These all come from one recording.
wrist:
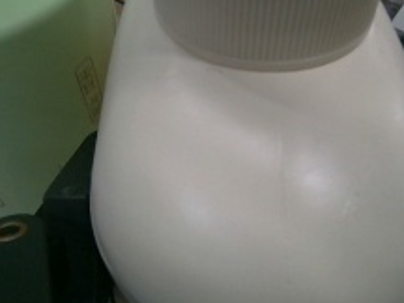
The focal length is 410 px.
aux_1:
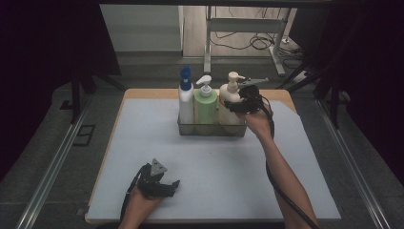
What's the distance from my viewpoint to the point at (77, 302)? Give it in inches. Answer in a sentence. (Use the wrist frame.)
Seen from the camera, the point at (77, 302) lies at a depth of 3.0 inches.
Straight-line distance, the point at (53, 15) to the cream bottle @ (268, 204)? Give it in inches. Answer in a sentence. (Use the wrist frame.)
A straight line from the point at (53, 15) to the cream bottle @ (268, 204) would be 2.8 inches long.
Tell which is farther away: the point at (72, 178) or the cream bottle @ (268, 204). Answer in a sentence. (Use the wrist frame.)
Of the point at (72, 178) and the cream bottle @ (268, 204), the more distant from the viewpoint is the point at (72, 178).
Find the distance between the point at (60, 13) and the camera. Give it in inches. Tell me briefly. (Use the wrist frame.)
The point at (60, 13) is at a depth of 3.8 inches.
